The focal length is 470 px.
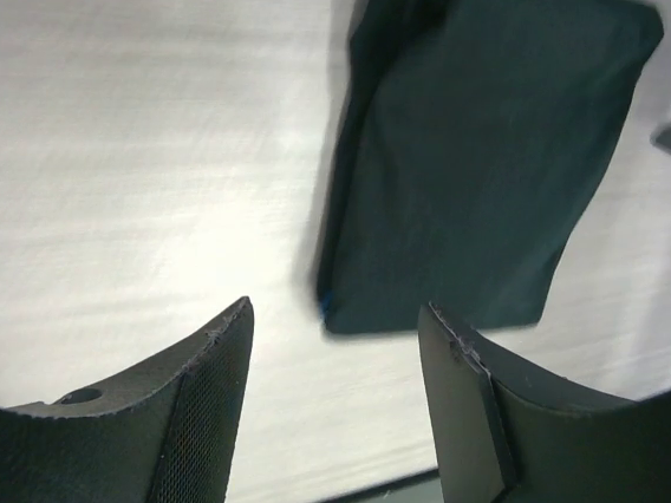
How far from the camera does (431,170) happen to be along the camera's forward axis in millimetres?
304

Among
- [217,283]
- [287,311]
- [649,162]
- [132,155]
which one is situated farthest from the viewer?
[649,162]

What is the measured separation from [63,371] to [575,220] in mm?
384

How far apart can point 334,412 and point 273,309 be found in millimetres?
120

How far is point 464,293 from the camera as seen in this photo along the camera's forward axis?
358mm

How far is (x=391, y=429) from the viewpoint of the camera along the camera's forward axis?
16.51 inches

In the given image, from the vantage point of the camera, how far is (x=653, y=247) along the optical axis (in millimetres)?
439

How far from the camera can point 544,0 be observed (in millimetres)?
271

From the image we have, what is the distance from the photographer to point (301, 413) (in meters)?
0.375

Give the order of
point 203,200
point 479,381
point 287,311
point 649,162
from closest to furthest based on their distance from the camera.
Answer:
1. point 479,381
2. point 203,200
3. point 287,311
4. point 649,162

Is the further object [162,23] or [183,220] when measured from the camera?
[183,220]

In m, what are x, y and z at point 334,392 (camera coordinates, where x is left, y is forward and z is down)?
(0.000, 0.377, 0.115)

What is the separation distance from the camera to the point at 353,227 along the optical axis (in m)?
0.299

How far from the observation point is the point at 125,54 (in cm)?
23.3

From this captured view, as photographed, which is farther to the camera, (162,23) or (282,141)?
(282,141)

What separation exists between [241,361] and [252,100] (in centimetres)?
17.6

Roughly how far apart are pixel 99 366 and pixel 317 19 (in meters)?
0.250

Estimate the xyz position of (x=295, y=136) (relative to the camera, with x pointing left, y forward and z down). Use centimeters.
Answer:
(2.4, 27.9, -6.9)

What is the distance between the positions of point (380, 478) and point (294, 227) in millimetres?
283

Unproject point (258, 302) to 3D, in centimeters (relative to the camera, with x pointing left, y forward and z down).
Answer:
(5.3, 31.8, 3.5)

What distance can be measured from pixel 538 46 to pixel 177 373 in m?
0.298

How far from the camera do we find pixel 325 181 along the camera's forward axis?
0.298 metres

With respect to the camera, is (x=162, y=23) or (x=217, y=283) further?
(x=217, y=283)
